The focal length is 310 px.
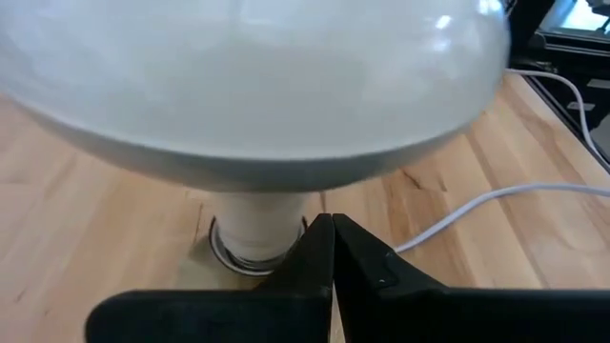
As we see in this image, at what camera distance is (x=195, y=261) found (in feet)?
0.645

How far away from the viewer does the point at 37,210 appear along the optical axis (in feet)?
0.680

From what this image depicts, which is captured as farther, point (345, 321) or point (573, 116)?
point (573, 116)

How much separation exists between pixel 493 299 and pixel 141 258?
20.6 cm

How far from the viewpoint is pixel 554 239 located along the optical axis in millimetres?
242

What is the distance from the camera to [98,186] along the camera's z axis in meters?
0.226

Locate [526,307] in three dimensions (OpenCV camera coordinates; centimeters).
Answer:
(2.6, 1.5, 3.6)

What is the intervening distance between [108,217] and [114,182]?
33 millimetres

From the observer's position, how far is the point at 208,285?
0.614 ft

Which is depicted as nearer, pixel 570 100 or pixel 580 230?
pixel 580 230

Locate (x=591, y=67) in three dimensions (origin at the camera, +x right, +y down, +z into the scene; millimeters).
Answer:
(439, -167, 473)

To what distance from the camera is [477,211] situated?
254 millimetres

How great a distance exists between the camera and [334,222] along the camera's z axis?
0.096 metres

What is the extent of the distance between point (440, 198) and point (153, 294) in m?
0.258

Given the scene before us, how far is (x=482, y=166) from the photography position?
0.292 meters

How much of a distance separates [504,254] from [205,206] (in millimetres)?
224

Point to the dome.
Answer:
(257, 77)

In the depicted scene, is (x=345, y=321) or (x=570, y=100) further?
(x=570, y=100)
